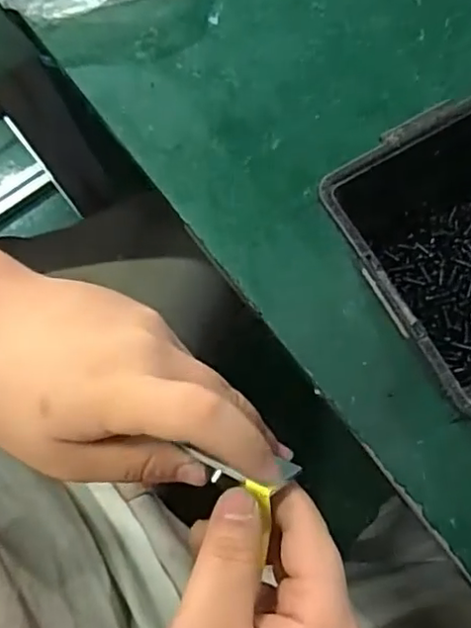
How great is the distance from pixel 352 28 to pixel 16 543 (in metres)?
0.328

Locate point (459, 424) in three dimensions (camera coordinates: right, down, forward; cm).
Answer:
(10.9, 5.4, 28.6)

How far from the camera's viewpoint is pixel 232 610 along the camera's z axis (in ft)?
0.682

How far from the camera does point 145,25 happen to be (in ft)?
1.191

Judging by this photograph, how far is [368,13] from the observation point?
0.356 meters

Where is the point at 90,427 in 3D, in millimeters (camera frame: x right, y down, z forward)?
(-54, 44, 238)

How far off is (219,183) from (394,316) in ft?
0.442

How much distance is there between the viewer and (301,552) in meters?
0.228

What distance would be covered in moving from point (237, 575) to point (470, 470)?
0.426ft

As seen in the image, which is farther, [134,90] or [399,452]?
[134,90]

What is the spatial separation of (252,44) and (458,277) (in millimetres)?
176

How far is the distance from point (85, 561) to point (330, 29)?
1.069 feet

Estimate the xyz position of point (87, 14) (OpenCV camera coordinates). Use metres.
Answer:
(-0.081, -0.167, 0.366)

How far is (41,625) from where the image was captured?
0.285 m

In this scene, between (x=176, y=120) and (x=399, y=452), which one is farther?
(x=176, y=120)

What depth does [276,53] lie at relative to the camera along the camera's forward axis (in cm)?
35.4

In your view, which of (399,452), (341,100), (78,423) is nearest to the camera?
(78,423)

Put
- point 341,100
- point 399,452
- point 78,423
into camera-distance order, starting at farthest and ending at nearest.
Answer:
point 341,100 → point 399,452 → point 78,423

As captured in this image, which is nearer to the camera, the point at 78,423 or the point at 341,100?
the point at 78,423

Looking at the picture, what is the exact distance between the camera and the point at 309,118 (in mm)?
340

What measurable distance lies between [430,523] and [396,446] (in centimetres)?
3.9

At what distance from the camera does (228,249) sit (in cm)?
32.1

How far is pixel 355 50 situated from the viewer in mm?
350
